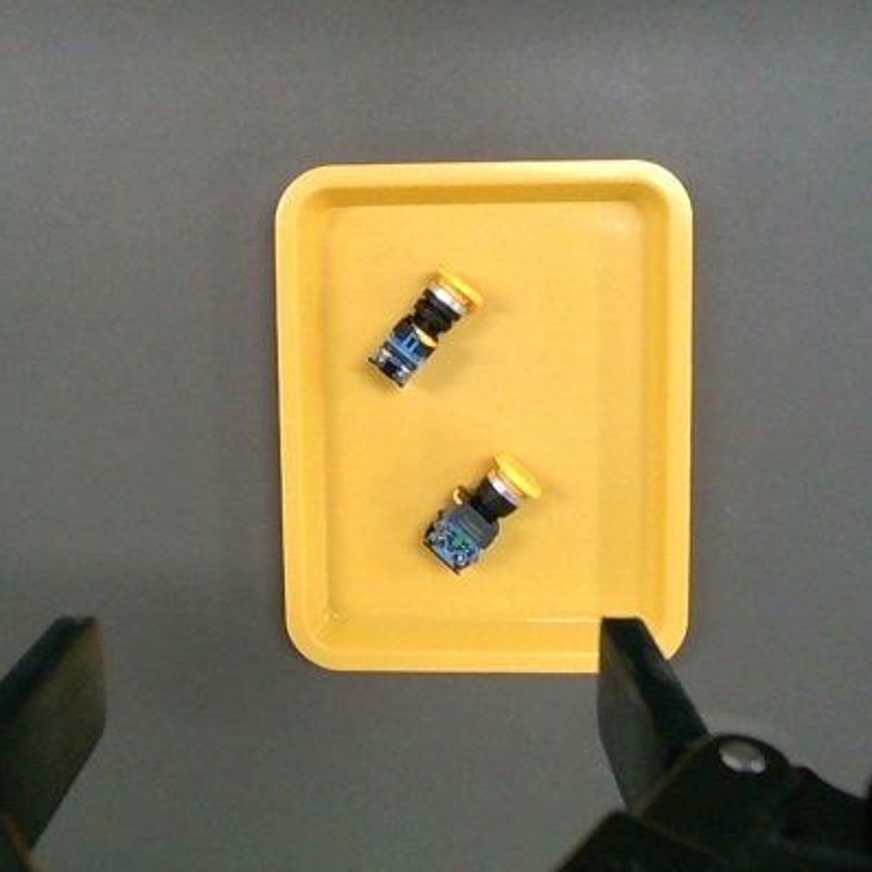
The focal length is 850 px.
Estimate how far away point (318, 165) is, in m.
0.570
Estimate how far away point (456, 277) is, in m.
0.570
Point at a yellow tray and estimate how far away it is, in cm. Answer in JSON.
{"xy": [566, 373], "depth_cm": 57.2}
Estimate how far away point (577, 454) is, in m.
0.575
